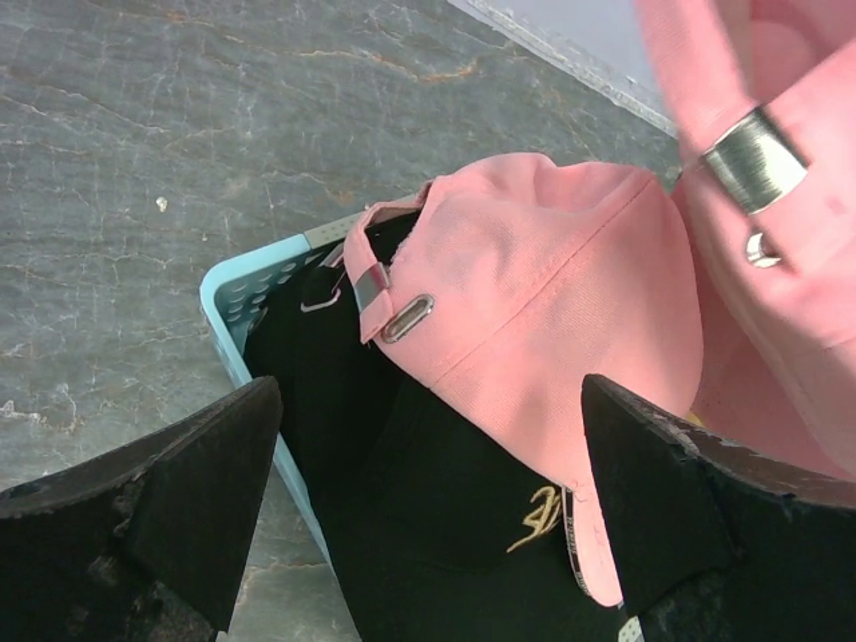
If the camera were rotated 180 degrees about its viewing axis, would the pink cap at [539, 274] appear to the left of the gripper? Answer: yes
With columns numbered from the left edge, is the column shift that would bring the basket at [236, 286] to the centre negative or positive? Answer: positive
